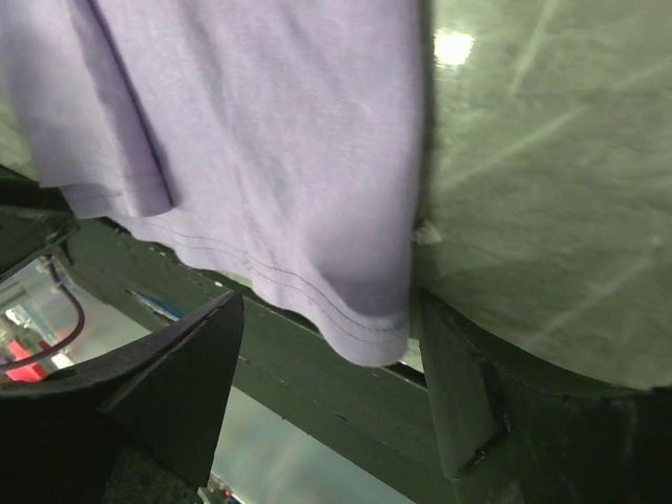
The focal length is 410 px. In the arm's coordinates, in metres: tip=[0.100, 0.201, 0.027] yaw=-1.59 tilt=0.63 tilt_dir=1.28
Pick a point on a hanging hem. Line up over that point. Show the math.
Hanging hem: at (368, 331)
Going straight down, the gripper lands at: (341, 289)
Error right in the image ~ 0.014 m
Error up in the image ~ -0.012 m
Image right, in the arm's axes = (cos(yaw), sin(yaw)) = (cos(-1.59), sin(-1.59)) = (-0.019, -1.000)
Image up, in the arm's axes = (-sin(yaw), cos(yaw)) = (1.000, -0.019)
Move = error right * image right + error up * image up = 0.014 * (-0.019, -1.000) + (-0.012) * (1.000, -0.019) = (-0.012, -0.014) m
New position = tip + move = (0.100, 0.201) + (-0.012, -0.014) = (0.088, 0.187) m
Distance to move = sqrt((-0.012)**2 + (-0.014)**2) = 0.018 m
Already lined up (within 0.02 m)? 0.018 < 0.02, so yes
